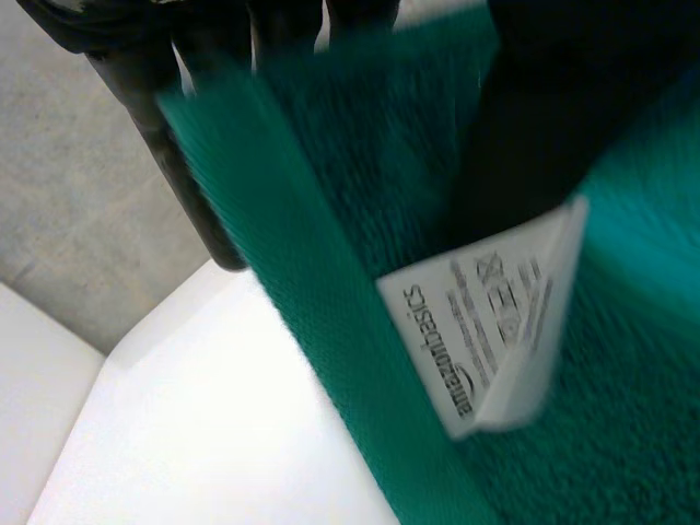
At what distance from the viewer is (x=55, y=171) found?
49.0 centimetres

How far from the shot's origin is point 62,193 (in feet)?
1.636

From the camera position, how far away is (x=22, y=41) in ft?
1.458

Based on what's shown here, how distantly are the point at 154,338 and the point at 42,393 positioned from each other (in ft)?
0.377

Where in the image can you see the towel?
(340, 164)

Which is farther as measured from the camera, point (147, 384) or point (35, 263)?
point (35, 263)

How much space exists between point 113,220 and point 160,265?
7.7 centimetres

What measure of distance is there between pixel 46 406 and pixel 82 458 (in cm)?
10.9

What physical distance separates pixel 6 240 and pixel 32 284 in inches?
2.35

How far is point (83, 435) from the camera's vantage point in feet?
1.266

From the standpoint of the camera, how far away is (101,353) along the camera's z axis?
54.4cm

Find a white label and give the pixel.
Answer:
(492,317)

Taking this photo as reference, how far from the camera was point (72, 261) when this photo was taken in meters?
0.525

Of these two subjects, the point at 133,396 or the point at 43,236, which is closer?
the point at 133,396

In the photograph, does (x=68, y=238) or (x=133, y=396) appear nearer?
(x=133, y=396)

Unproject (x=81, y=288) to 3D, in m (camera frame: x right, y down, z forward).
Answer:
(-0.340, 0.028, 0.538)

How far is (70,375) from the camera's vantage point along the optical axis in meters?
0.475

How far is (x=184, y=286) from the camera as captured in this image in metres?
0.555

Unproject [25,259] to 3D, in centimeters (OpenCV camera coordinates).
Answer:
(-39.1, -0.8, 51.1)
